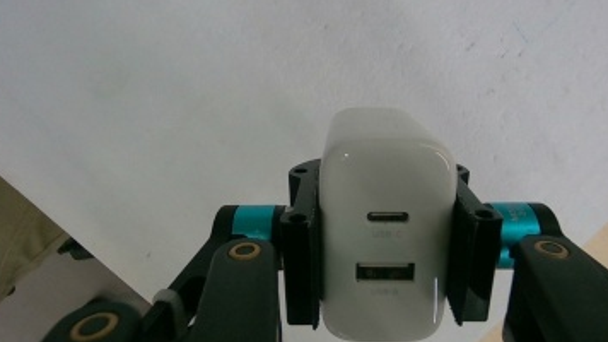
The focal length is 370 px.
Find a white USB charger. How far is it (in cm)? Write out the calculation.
Position in the image: (386, 235)
Edges: (323, 224), (450, 224)
Size in pixels = 450 − 323 = 127 px
Actual size ≈ 2.9 cm
Depth = focal length × actual size ÷ size in pixels = 370 × 2.9 ÷ 127 = 8.4 cm
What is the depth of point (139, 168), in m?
0.188
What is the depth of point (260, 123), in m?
0.192
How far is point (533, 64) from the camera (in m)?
0.208
